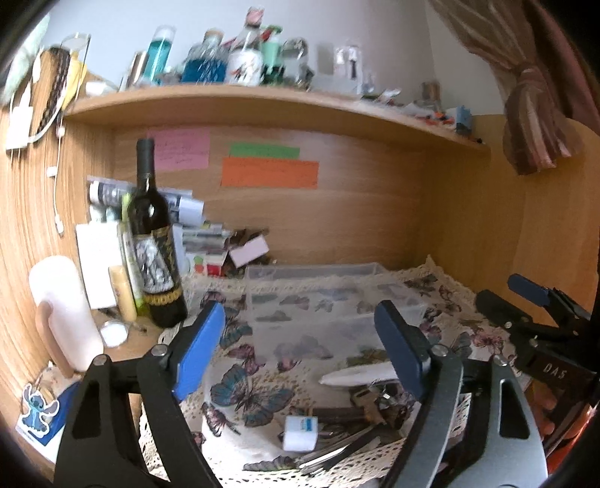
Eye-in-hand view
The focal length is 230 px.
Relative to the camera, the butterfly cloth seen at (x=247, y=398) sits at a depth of 21.4 cm.
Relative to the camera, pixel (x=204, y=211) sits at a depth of 45.4 cm.
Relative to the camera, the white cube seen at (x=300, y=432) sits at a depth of 15.0 cm.
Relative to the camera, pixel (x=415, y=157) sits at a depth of 52.9 cm.
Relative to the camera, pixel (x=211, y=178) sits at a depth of 43.6 cm.
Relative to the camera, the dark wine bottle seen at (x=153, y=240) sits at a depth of 26.6 cm.
